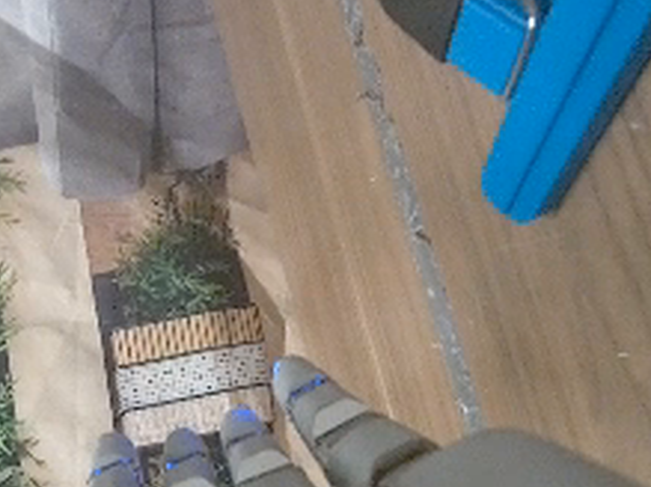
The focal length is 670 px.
Relative to the camera, pixel (649, 449) sits at a depth of 7.2in.
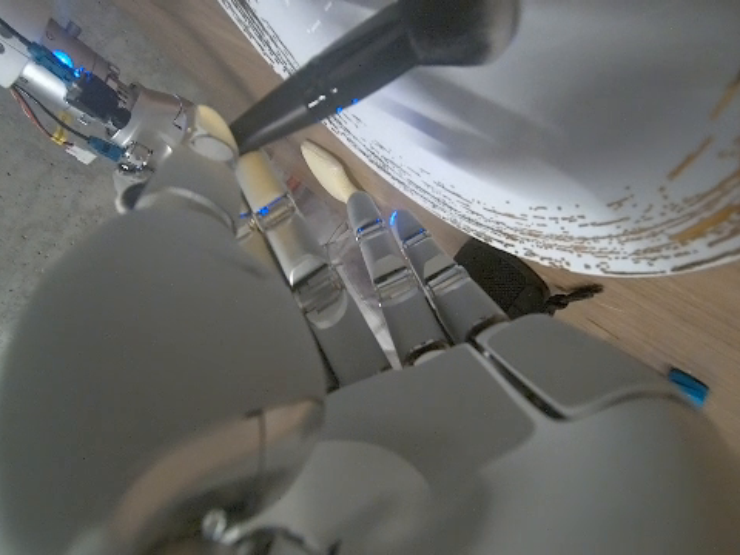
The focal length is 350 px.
Relative to the camera, pixel (150, 65) sits at a depth of 28.1in.
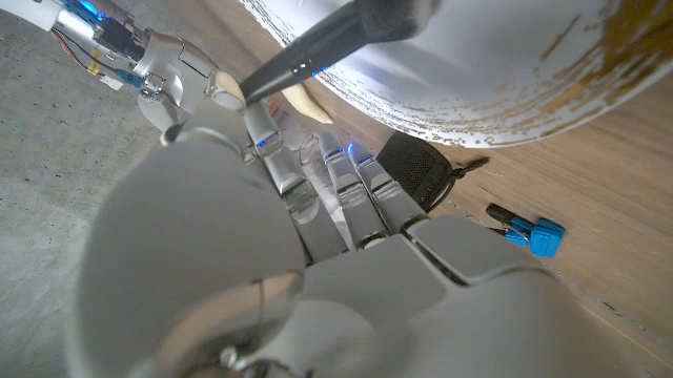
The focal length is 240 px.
Relative to the camera, pixel (367, 53) sits at a depth of 6.4in.
